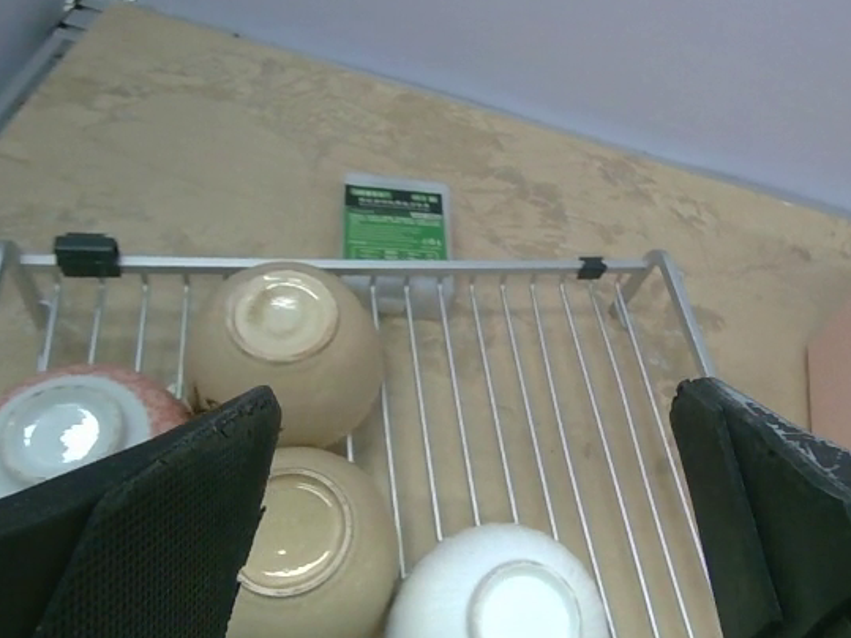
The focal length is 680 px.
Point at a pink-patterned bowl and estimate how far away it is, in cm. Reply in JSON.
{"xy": [82, 411], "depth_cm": 31.6}
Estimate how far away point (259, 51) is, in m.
0.633
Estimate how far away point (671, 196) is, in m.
0.682
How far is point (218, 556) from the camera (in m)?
0.114
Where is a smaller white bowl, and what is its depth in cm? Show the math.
Pixel: (496, 596)
Opposite edges: (401, 588), (596, 588)
Size in pixels = 596 − 401 = 195 px
Physical size ≈ 9.8 cm
Depth = focal length × physical size ÷ size in pixels = 680 × 9.8 ÷ 195 = 34.2 cm
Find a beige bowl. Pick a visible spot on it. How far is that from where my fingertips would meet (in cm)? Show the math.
Where the fingertips would meet: at (488, 395), depth ≈ 14.8 cm
Beige bowl: at (283, 329), depth ≈ 36.1 cm
Forward = object depth − fingertip depth = 36.1 − 14.8 = 21.3 cm
Right of the fingertips ≈ -12.0 cm
Down from the fingertips ≈ 0.1 cm
Total distance = √(forward² + right² + down²) = √(21.3² + (-12.0)² + 0.1²) = 24.4 cm
